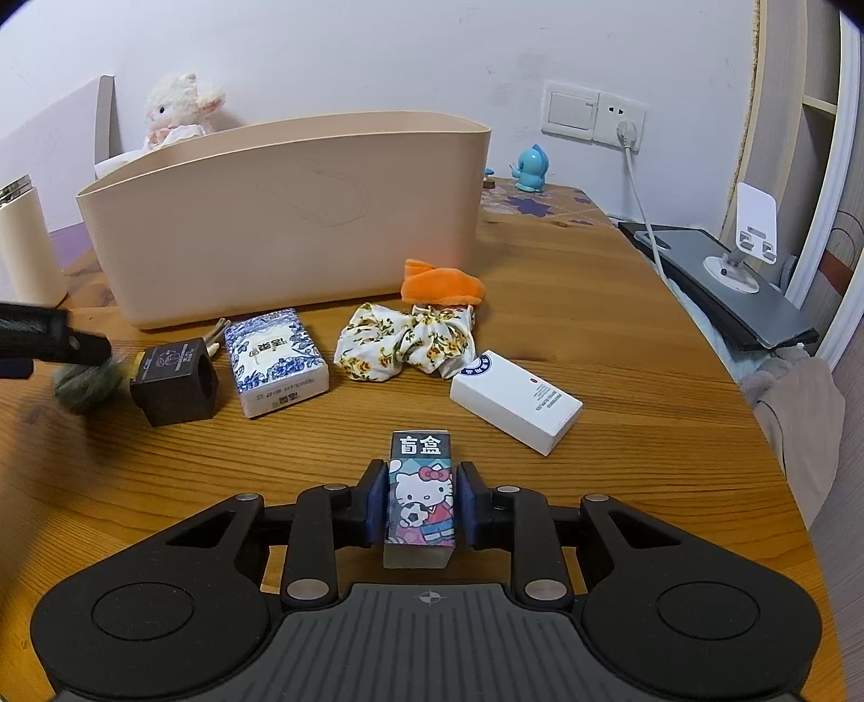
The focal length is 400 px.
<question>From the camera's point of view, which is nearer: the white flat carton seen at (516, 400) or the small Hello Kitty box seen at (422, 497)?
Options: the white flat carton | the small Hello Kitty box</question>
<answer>the small Hello Kitty box</answer>
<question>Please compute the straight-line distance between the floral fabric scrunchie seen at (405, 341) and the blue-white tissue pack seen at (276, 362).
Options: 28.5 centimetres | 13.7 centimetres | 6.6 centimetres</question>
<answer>6.6 centimetres</answer>
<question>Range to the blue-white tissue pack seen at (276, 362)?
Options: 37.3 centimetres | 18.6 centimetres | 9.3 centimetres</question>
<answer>18.6 centimetres</answer>
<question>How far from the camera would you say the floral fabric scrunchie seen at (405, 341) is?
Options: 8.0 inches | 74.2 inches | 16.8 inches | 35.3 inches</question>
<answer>8.0 inches</answer>
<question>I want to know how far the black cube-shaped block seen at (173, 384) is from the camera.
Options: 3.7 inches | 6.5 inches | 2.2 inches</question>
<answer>6.5 inches</answer>
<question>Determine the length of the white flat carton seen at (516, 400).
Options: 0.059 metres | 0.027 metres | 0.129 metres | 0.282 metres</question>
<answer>0.059 metres</answer>
